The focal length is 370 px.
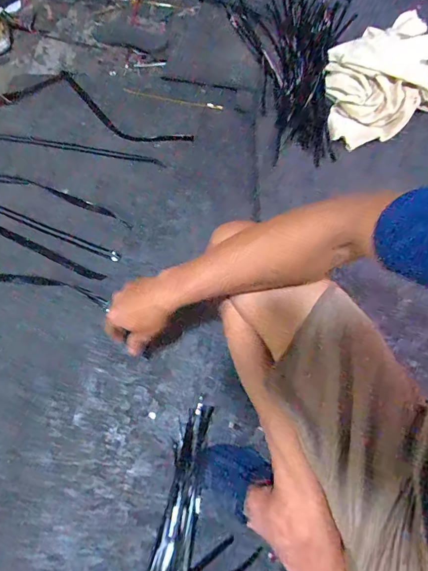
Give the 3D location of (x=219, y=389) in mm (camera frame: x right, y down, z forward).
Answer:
(1, 172, 690)

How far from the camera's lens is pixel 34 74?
2.974 ft

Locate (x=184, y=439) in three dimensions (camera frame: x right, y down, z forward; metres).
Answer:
(-0.057, 0.244, 0.658)

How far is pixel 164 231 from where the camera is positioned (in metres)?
0.75

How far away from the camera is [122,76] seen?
906 millimetres

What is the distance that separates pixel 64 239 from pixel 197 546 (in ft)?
1.82

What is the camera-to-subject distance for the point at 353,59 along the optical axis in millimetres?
816

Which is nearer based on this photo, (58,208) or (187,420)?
(187,420)

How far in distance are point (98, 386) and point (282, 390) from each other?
33.1 cm

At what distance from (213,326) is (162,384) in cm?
14.0

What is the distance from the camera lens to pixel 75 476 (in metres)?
0.61

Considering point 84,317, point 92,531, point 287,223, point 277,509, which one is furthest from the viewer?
point 287,223

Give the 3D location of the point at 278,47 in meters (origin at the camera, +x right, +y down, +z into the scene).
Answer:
(0.151, -0.567, 0.818)

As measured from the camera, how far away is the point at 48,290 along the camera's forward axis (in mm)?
690

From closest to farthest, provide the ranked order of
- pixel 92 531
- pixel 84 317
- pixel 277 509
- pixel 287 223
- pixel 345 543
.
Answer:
pixel 345 543
pixel 277 509
pixel 92 531
pixel 84 317
pixel 287 223

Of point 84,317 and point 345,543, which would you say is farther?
point 84,317

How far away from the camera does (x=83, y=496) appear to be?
1.985 feet

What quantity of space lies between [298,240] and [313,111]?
0.30 metres

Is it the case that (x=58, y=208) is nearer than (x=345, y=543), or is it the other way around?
(x=345, y=543)

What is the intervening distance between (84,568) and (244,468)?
265 mm

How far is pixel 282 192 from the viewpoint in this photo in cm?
85.0

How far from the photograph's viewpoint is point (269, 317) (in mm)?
498

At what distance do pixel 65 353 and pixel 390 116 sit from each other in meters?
0.84
